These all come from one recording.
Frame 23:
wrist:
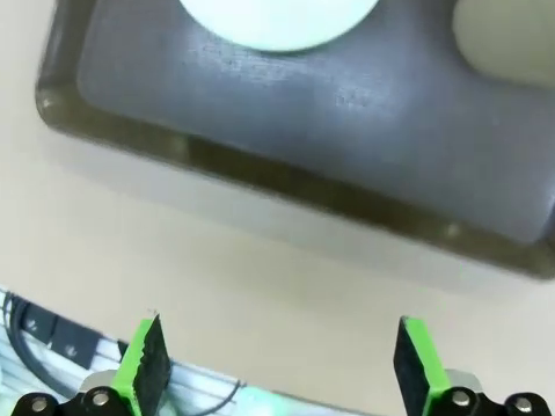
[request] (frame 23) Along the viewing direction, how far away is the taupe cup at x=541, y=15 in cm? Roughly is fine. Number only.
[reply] 12
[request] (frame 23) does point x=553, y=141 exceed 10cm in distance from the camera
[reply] Yes
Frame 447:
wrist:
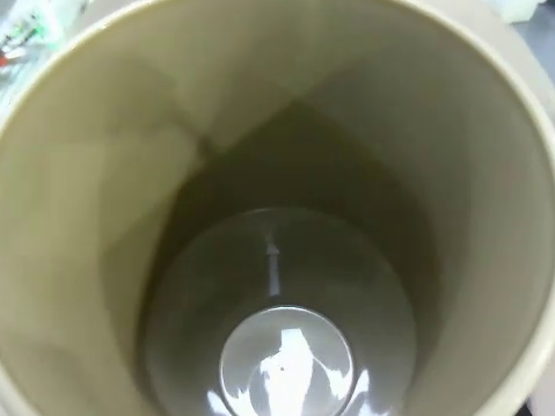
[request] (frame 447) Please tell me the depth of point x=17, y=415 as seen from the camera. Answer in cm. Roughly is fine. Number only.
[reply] 5
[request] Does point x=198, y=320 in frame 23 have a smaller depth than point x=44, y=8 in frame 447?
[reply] Yes
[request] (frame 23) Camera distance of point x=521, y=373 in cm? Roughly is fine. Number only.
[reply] 30
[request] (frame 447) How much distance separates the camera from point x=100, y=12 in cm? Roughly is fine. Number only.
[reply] 52
